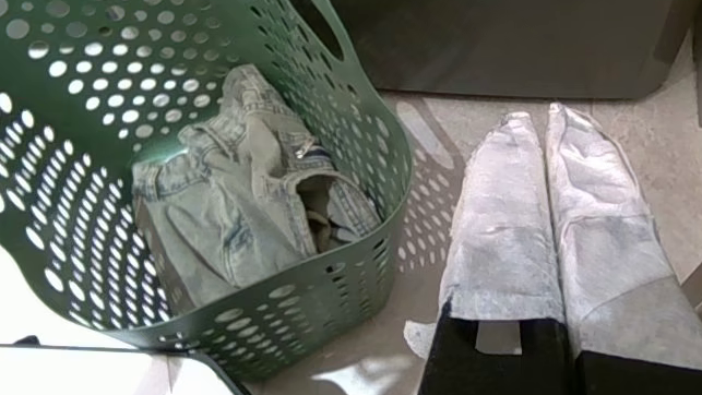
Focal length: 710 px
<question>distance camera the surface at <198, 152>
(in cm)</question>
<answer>86.4 centimeters.</answer>
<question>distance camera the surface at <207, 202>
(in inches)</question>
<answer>33.0 inches.</answer>
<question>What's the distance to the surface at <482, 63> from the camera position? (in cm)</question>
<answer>78.6 centimeters.</answer>
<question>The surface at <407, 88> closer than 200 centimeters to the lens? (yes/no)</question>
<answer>Yes.</answer>
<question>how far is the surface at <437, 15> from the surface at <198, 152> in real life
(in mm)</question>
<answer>328 millimeters.</answer>
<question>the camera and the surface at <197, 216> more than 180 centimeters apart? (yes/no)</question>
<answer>No.</answer>
